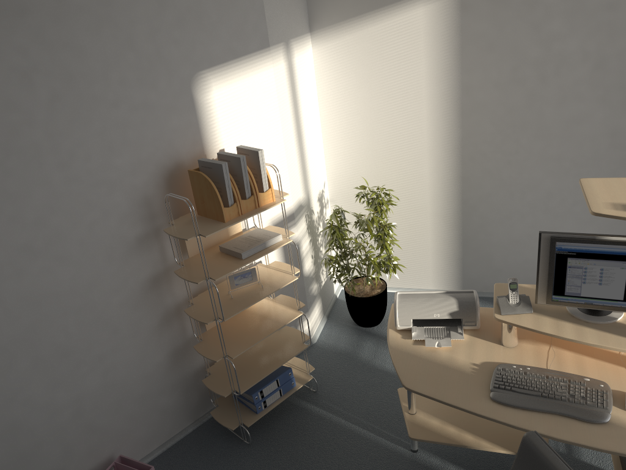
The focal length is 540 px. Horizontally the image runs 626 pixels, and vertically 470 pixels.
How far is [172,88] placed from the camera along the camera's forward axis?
2849mm

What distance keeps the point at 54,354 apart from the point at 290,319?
50.8 inches

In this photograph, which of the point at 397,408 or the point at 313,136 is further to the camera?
the point at 313,136

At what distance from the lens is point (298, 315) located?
3.31 metres

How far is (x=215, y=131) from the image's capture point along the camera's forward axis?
3099mm

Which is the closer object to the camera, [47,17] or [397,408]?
[47,17]

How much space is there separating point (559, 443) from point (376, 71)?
2.66 m

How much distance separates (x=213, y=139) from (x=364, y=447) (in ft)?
6.46

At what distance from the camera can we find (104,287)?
9.23 ft

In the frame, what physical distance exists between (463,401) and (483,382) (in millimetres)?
158

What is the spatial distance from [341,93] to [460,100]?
2.85ft

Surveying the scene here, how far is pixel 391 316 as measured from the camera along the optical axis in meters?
3.00

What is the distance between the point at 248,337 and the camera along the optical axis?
10.4ft

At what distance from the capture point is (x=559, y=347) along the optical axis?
259cm

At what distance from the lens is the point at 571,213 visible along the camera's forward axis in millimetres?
3931

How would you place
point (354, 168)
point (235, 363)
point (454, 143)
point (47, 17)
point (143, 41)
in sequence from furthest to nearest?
point (354, 168) → point (454, 143) → point (235, 363) → point (143, 41) → point (47, 17)

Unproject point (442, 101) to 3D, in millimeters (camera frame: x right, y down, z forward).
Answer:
(922, -948, 3866)

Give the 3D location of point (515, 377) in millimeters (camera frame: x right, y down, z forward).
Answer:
(899, 633, 2404)

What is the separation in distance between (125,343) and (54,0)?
173 centimetres

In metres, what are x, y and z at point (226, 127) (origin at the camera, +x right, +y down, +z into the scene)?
(-0.50, -0.62, 3.15)

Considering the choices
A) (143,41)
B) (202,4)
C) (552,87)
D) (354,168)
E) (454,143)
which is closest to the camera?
(143,41)

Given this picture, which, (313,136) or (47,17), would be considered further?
(313,136)

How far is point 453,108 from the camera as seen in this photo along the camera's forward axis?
386 cm
